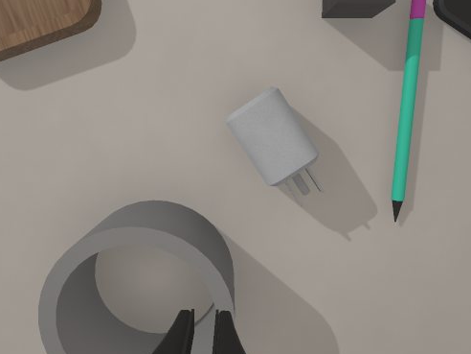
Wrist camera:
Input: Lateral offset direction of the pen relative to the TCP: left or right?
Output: right
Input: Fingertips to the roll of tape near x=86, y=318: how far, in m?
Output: 0.098 metres
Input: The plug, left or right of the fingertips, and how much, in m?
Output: 0.030 metres right
